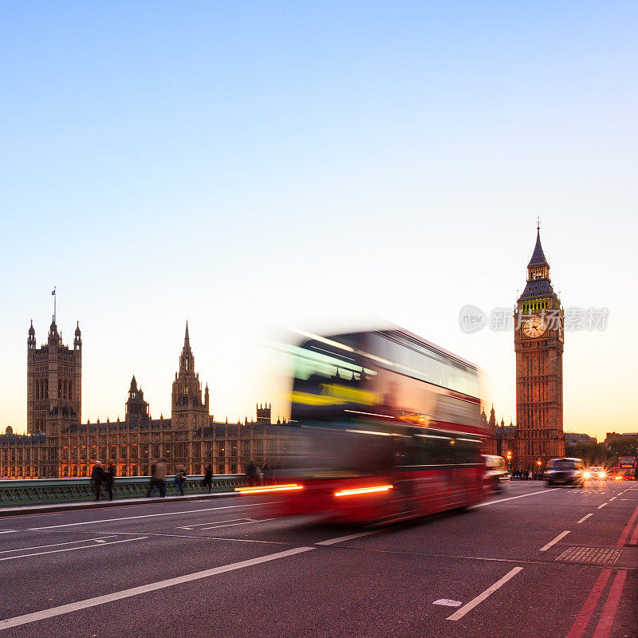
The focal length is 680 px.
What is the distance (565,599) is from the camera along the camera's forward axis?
8359 mm

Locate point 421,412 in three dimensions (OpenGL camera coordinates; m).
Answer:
(2.44, -2.23, -16.20)

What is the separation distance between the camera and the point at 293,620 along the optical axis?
23.8 feet

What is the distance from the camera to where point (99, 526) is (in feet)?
55.6

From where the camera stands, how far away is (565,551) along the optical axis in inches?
484

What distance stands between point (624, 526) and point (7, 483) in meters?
19.8

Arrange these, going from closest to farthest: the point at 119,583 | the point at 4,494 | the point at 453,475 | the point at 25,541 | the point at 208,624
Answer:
the point at 208,624
the point at 119,583
the point at 25,541
the point at 453,475
the point at 4,494

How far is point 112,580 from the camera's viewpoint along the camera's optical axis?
941cm

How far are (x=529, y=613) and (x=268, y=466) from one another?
857 cm

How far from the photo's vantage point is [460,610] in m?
7.71

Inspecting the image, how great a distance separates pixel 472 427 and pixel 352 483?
7.83 m

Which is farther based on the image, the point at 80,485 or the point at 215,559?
the point at 80,485

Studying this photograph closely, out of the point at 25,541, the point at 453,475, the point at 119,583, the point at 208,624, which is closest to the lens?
the point at 208,624

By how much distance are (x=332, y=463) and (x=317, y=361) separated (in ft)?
7.33

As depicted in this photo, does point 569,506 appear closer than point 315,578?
No

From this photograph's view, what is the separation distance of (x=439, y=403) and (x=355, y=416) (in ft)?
14.1

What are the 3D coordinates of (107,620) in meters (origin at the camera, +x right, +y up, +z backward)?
(-2.25, -3.20, -7.24)

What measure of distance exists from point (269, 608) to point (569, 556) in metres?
6.33

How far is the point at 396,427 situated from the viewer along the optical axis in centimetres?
1488

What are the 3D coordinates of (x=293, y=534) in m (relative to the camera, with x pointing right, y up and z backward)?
(-0.54, -4.63, -14.61)

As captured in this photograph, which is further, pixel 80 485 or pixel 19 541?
pixel 80 485

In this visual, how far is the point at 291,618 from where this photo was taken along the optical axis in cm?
732

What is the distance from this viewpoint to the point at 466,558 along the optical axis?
11281 mm
